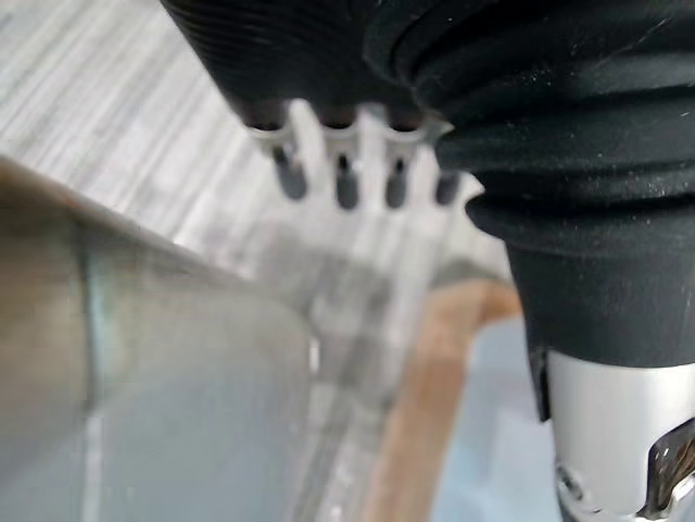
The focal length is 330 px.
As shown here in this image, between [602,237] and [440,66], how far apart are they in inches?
1.69

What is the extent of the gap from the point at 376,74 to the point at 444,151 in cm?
2.9

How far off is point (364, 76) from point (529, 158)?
0.052 metres

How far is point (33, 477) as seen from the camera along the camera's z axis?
8.4 cm

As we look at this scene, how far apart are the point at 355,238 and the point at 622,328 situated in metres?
0.461

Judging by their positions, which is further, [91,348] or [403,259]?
[403,259]

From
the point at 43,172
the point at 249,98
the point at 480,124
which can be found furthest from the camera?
the point at 43,172

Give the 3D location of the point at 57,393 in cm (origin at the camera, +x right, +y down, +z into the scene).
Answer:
(-8.3, 3.4, 9.0)

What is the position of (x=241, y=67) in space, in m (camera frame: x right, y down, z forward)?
(-0.031, -0.054, 0.087)

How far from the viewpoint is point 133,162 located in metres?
0.449

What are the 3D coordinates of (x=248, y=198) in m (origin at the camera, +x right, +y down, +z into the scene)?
(-0.160, -0.107, 0.482)

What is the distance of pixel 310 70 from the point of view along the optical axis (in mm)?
86

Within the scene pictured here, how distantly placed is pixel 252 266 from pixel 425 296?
0.272 m

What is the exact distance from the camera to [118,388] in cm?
10.9

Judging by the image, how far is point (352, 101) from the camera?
9.9 centimetres

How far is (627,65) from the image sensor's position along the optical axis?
47mm

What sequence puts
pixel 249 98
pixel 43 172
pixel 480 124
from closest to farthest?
1. pixel 480 124
2. pixel 249 98
3. pixel 43 172

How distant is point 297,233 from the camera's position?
1.616 feet

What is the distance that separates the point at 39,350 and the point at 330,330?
404 mm

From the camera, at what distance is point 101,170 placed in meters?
0.437

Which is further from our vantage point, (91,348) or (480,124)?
(91,348)

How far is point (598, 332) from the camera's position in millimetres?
65

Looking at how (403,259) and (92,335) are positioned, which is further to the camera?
(403,259)
